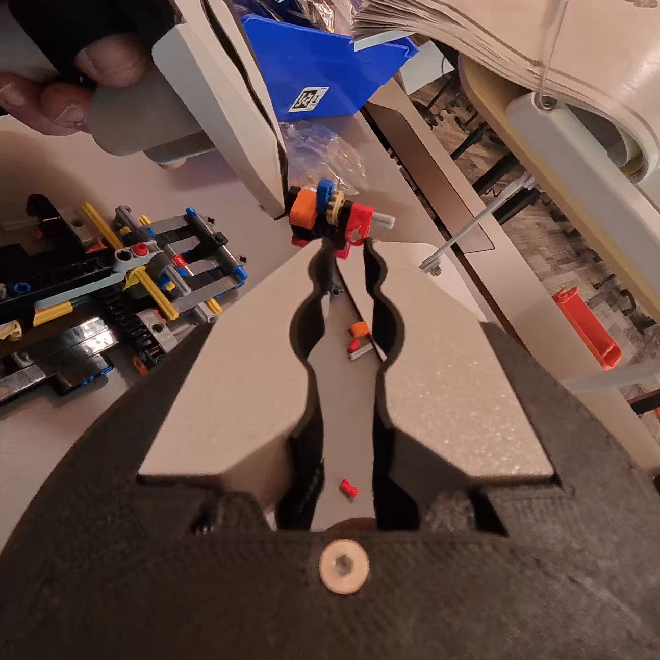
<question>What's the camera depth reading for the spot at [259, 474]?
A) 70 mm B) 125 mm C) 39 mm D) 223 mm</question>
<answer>A) 70 mm</answer>
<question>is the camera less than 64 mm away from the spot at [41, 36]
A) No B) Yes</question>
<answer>A) No</answer>
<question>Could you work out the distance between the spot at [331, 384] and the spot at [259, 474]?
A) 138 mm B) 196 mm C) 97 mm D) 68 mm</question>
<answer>B) 196 mm</answer>
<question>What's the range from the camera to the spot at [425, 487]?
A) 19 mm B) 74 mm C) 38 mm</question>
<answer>B) 74 mm</answer>
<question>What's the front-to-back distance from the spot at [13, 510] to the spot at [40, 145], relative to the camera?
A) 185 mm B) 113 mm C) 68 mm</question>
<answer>C) 68 mm</answer>
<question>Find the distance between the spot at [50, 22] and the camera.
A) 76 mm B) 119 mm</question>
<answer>B) 119 mm</answer>
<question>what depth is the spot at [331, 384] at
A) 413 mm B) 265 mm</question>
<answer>B) 265 mm</answer>
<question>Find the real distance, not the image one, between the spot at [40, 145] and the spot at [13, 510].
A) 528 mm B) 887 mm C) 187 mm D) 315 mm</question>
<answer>C) 187 mm</answer>
